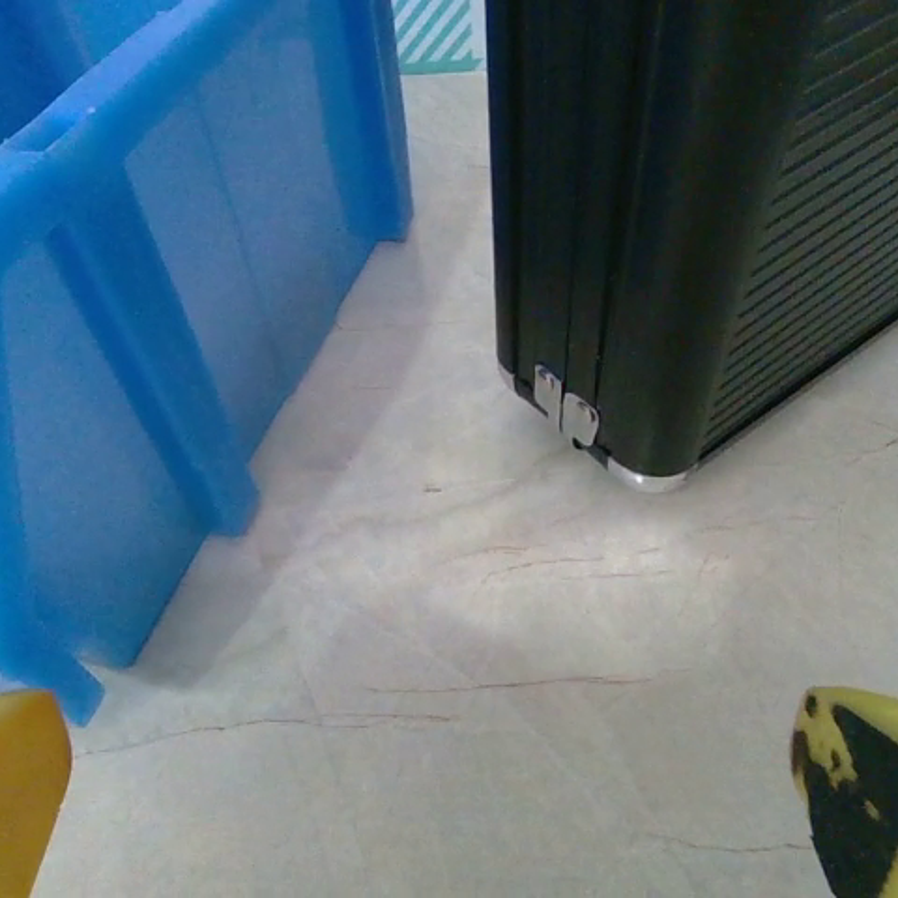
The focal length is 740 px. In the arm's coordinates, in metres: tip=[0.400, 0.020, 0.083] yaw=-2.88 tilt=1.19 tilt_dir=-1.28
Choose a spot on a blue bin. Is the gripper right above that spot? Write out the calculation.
Blue bin: at (116, 294)
Where the gripper would land: (459, 863)
Error right in the image ≈ -0.055 m
Error up in the image ≈ 0.075 m
Image right, in the arm's axes = (cos(yaw), sin(yaw)) = (cos(-2.88), sin(-2.88)) = (-0.966, -0.259)
Image up, in the arm's axes = (-sin(yaw), cos(yaw)) = (0.259, -0.966)
Move = error right × image right + error up × image up = -0.055 × (-0.966, -0.259) + 0.075 × (0.259, -0.966) = (0.073, -0.058) m
Target = tip + move = (0.400, 0.020) + (0.073, -0.058) = (0.473, -0.038) m
Distance to move = √(0.073² + (-0.058)²) = 0.093 m
Lined up (within 0.02 m)? 0.093 ≥ 0.02, so no
